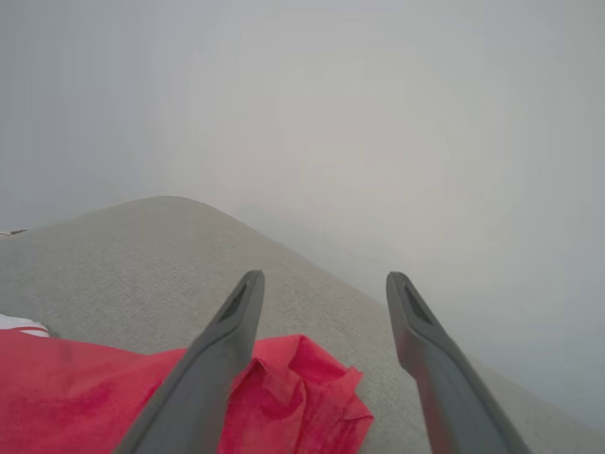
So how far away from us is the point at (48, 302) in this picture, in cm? Maybe 34.7 centimetres.
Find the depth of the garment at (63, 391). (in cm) Somewhere near 24.6 centimetres.
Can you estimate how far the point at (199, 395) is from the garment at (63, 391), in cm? Straight line: 25.6 centimetres.
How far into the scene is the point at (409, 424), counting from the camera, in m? About 0.273 metres from the camera.
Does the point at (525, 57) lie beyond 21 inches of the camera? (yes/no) No
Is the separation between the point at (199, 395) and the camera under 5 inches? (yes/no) Yes
